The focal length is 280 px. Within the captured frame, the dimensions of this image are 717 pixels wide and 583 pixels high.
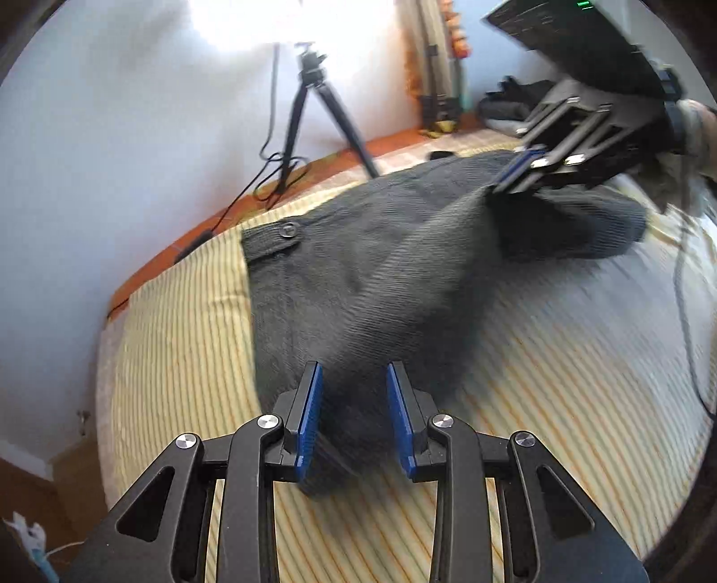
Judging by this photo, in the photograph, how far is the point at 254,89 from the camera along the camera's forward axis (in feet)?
0.934

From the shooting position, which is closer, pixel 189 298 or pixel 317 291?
pixel 317 291

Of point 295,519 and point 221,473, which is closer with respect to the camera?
point 221,473

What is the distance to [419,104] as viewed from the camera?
0.379 metres

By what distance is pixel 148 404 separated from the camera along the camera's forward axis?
0.670 feet

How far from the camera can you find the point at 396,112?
403 millimetres

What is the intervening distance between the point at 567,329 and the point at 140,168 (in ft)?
1.700

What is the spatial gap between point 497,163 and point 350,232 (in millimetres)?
186

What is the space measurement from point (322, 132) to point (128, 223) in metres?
0.342

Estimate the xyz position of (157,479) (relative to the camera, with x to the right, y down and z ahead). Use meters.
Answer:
(-0.053, 0.049, 0.048)

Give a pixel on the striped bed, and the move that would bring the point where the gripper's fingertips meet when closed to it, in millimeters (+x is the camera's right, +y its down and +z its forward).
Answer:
[559,358], offset (147, 9, 21)

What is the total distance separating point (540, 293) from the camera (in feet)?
0.542

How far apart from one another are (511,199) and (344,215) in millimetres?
154

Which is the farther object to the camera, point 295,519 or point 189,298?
point 189,298

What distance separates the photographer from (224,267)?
0.286 meters

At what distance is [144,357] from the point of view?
24.1 centimetres

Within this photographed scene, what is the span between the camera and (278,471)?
0.064 meters

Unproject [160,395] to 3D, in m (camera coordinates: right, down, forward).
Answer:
(-0.188, 0.095, 0.207)
